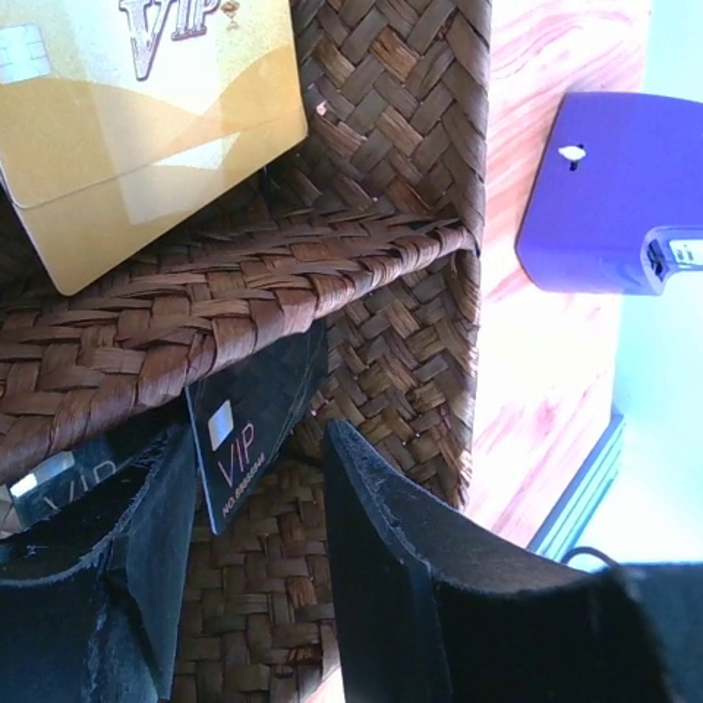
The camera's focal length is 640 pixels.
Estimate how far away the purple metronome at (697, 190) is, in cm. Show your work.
Physical size ≈ 8.9 cm
Edge pixels: (694, 269), (701, 104)
Size in the image = √((701 − 694)² + (269 − 104)²) = 165 px
Depth = focal length × physical size ÷ size in the image = 640 × 8.9 ÷ 165 = 34.5 cm
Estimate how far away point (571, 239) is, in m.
0.356
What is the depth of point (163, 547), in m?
0.097
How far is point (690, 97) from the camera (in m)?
0.498
